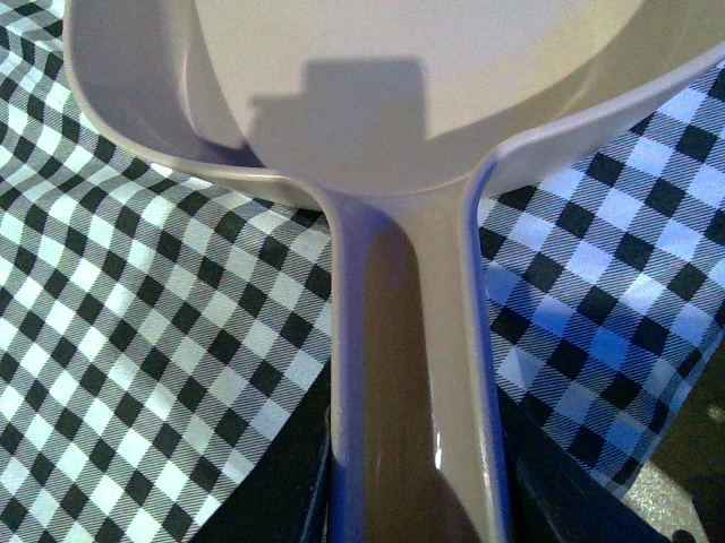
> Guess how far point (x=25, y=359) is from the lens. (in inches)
7.4 inches
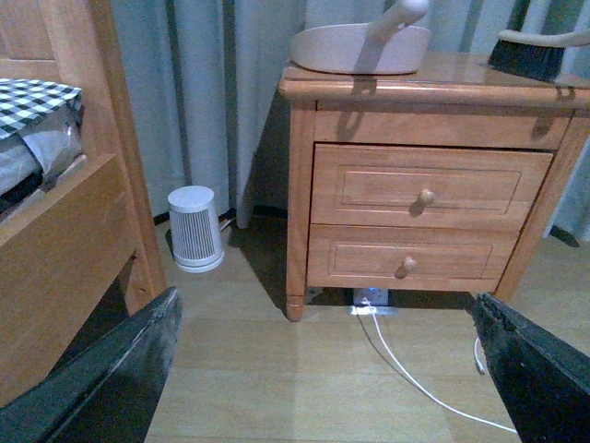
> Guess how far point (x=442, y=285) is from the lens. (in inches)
28.7 inches
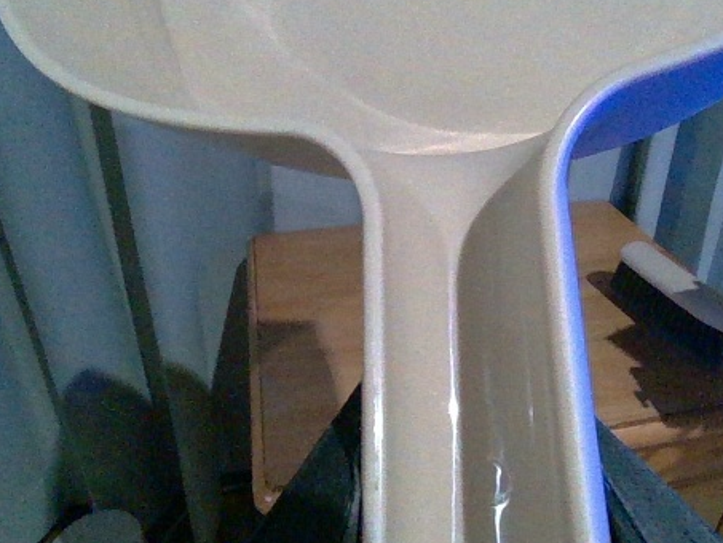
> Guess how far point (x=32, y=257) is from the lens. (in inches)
27.8 inches
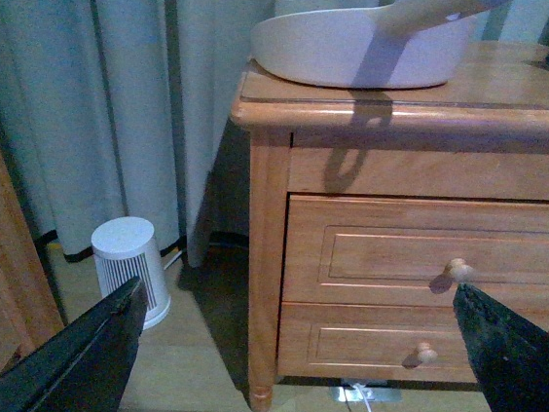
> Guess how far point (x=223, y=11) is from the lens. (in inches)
25.5 inches
